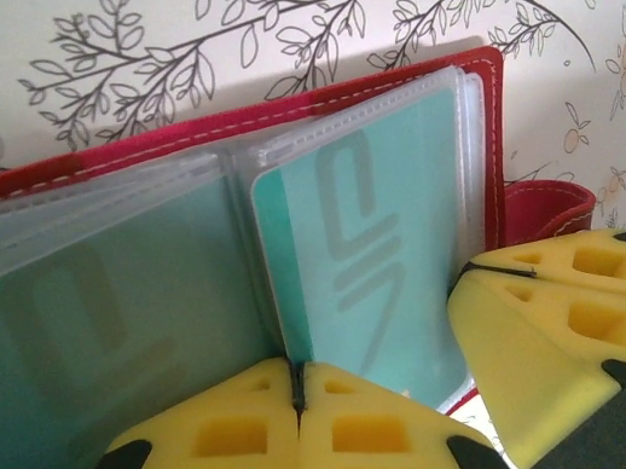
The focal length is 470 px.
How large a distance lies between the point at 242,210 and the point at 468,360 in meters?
0.070

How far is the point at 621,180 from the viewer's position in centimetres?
18.4

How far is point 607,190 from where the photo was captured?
0.178 meters

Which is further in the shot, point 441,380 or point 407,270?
point 441,380

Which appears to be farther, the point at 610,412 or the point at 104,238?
the point at 610,412

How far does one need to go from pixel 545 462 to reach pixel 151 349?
8.2 cm

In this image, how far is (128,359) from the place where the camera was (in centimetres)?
7.1

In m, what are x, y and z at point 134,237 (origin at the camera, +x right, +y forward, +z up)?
(-0.026, 0.067, 0.000)

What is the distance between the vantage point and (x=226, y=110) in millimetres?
83

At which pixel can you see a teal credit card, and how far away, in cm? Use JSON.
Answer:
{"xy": [370, 250], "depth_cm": 9.7}

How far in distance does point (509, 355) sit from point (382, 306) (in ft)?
0.092

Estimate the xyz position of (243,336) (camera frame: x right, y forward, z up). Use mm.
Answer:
(-13, 85, -18)

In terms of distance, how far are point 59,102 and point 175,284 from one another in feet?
0.107

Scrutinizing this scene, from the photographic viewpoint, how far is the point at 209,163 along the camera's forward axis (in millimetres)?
73

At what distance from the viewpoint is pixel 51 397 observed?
0.064m

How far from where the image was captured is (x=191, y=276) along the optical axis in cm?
7.4

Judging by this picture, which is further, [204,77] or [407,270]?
[407,270]

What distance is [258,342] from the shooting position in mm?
87
